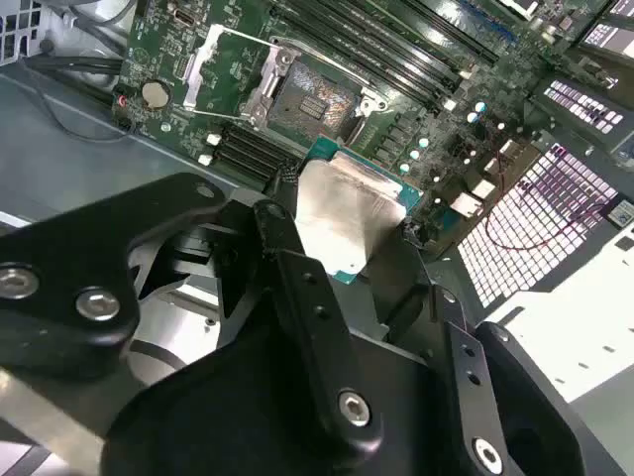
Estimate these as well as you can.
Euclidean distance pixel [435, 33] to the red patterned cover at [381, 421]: no red patterned cover visible
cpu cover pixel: [223, 64]
